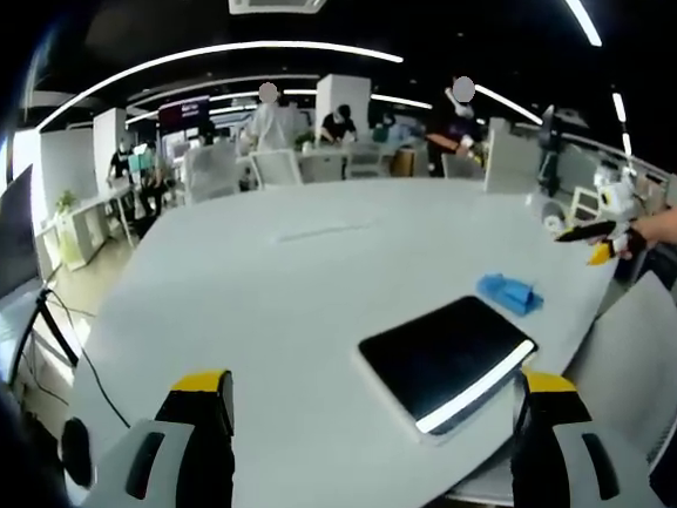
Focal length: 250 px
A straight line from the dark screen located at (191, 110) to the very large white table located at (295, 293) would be 2.840 m long.
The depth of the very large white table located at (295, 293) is 0.411 m.
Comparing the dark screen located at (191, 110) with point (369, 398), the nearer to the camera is point (369, 398).
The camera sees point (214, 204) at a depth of 0.958 m.
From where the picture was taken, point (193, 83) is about 3.703 m away.
